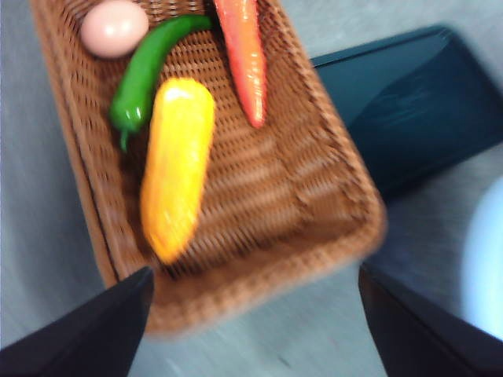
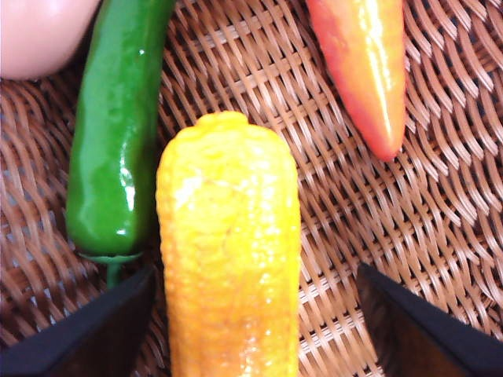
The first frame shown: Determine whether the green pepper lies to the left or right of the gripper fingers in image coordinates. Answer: Left.
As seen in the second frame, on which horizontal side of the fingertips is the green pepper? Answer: Left.
